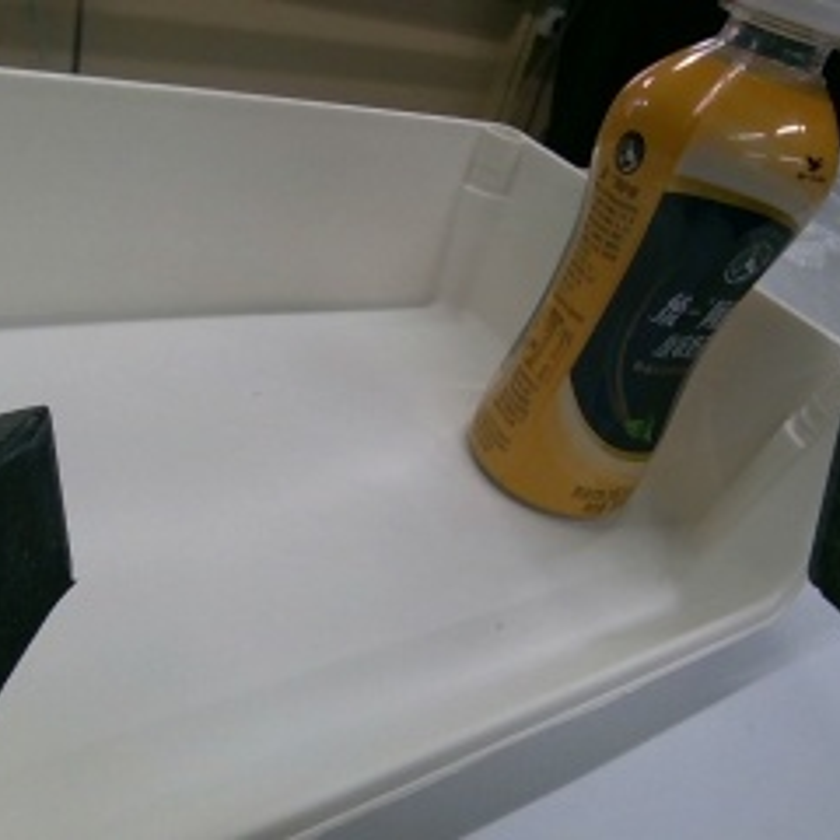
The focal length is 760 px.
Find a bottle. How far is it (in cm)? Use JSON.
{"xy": [649, 295], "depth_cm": 20.8}
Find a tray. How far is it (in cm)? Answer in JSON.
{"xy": [75, 229], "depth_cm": 25.4}
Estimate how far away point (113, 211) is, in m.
0.257
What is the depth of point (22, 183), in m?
0.238
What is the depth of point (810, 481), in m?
0.202
